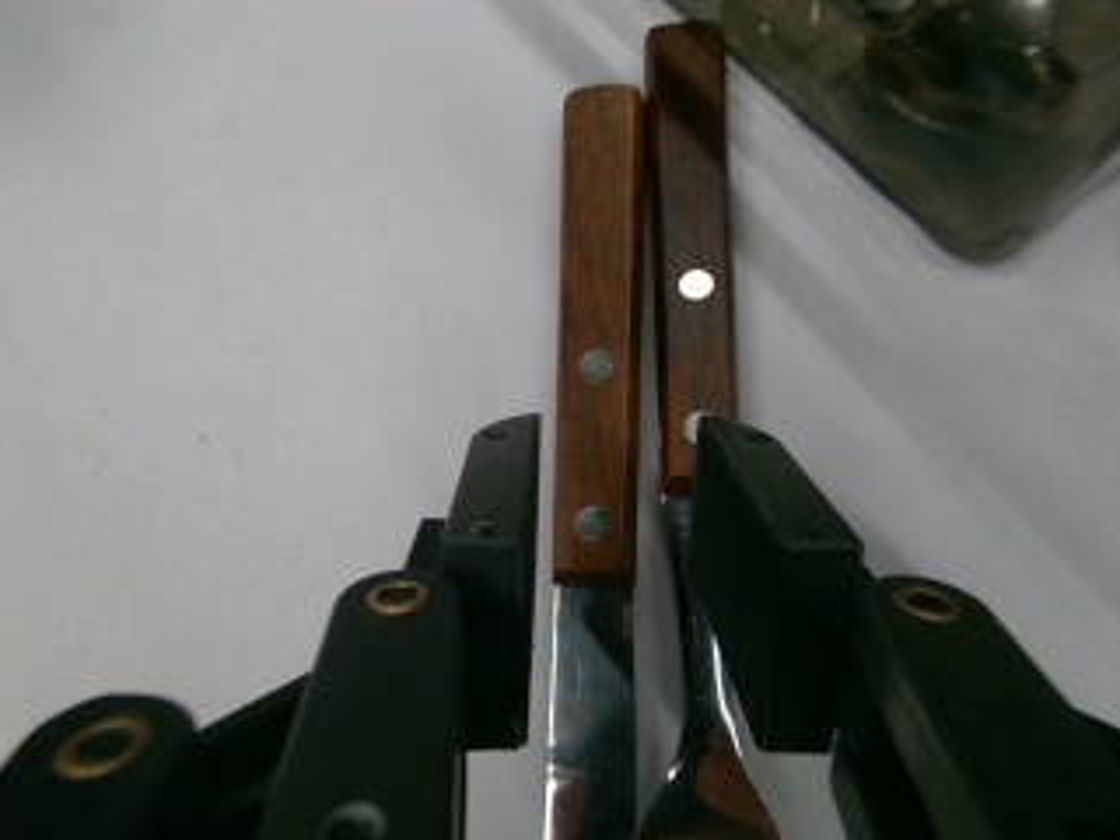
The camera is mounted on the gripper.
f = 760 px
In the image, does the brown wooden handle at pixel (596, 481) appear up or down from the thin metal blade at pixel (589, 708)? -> up
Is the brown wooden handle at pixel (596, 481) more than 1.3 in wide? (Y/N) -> N
